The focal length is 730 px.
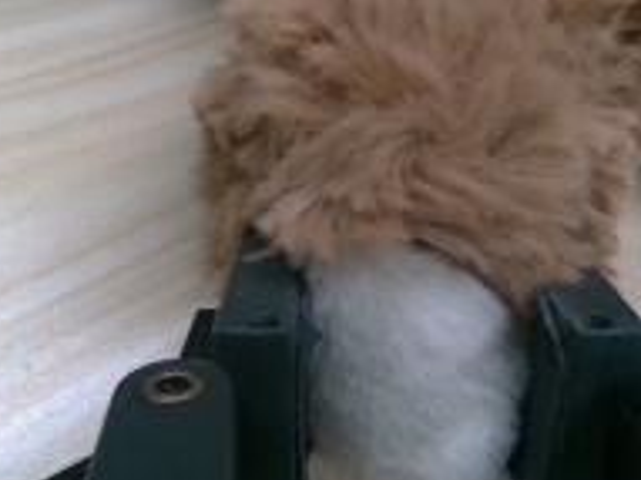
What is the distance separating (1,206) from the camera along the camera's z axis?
0.127 m

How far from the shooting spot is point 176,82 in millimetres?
154

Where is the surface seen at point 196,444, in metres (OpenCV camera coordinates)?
(-0.010, 0.017, 0.061)

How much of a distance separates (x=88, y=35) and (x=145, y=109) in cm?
2.5

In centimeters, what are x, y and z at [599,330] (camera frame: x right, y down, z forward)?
(2.9, 0.9, 7.5)

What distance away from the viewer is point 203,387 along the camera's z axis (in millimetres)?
68

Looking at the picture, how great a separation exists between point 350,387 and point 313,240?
0.055ft

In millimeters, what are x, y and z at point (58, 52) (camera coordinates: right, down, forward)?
(-55, -39, 153)

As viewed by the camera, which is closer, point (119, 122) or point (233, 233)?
point (233, 233)

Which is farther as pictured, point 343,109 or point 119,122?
point 119,122

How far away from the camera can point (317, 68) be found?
86mm

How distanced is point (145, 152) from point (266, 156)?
0.195ft

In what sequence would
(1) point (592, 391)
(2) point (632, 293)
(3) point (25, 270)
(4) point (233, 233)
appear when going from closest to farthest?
1. (1) point (592, 391)
2. (4) point (233, 233)
3. (3) point (25, 270)
4. (2) point (632, 293)

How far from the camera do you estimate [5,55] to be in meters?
0.149

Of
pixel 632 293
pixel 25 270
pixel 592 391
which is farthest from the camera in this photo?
pixel 632 293

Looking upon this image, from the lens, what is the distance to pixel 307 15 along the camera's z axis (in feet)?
0.287

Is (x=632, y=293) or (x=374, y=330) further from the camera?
(x=632, y=293)

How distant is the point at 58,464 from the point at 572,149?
8.1 cm

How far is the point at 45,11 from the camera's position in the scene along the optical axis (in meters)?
0.160

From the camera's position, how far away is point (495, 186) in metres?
0.083

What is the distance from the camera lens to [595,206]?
0.091m

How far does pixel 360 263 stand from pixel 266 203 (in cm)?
1.4

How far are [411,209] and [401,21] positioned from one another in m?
0.023
